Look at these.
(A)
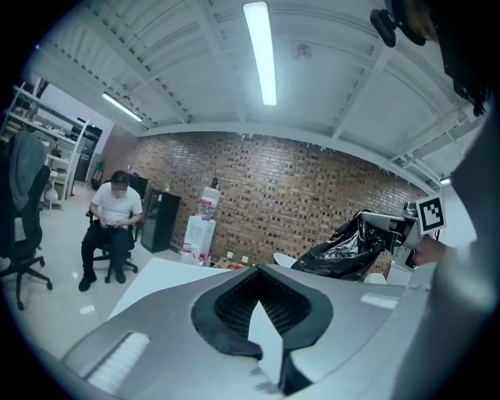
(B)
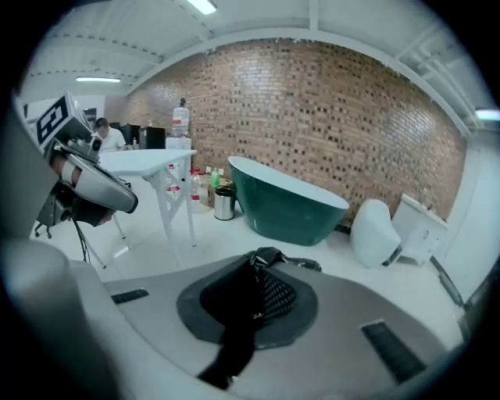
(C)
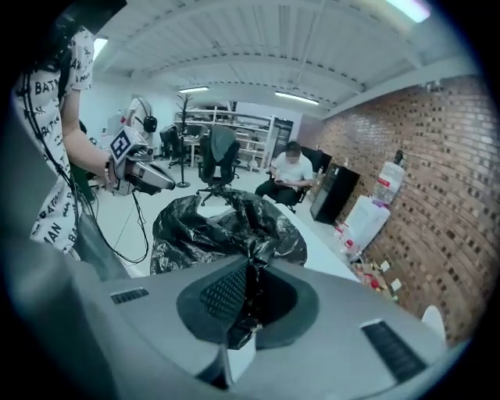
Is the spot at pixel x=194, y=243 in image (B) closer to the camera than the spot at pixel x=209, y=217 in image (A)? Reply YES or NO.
YES.

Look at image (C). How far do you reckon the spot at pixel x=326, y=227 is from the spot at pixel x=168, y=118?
6.05 m.

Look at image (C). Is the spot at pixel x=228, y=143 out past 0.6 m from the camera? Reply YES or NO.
YES.

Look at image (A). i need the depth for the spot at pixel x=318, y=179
1.63 m.

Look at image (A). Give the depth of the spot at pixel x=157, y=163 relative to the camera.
2.24 m.

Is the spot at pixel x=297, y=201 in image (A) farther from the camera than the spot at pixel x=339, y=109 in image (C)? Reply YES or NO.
NO.

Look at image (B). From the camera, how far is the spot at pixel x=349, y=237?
1.32 m.

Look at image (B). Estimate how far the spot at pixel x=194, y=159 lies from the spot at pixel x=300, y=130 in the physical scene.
1.66 m.

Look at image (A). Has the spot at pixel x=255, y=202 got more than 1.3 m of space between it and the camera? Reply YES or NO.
YES.

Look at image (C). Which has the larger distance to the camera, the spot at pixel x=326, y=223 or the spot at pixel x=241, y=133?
The spot at pixel x=241, y=133.

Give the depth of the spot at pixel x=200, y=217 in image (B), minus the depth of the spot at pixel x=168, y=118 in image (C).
-2.20 m.

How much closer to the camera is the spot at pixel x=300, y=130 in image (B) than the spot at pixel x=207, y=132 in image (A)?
0.88 m.

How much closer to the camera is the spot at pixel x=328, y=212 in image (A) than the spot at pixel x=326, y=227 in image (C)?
0.29 m.

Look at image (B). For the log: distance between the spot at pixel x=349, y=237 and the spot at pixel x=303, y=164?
1.19 m.

